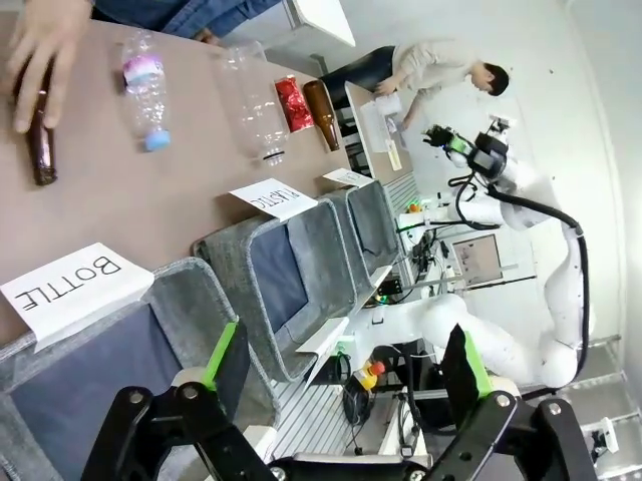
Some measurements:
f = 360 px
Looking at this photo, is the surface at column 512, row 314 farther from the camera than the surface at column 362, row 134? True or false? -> True
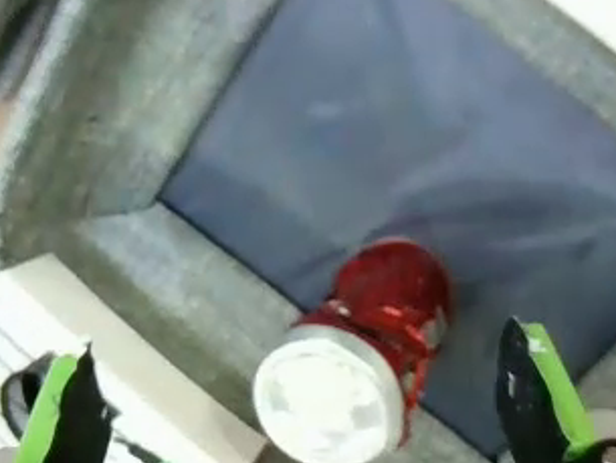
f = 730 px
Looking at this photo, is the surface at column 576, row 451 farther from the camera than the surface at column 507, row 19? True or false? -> False
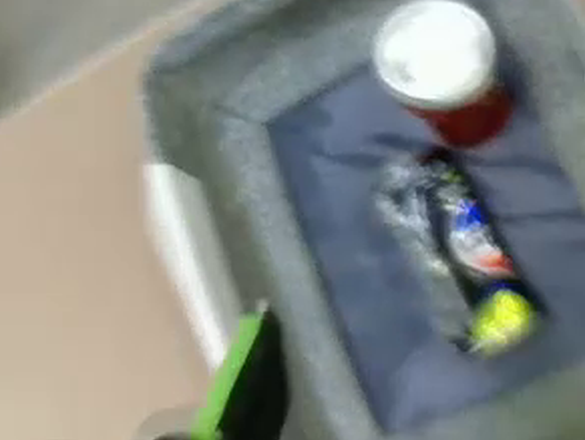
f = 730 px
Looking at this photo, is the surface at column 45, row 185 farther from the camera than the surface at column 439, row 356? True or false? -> True
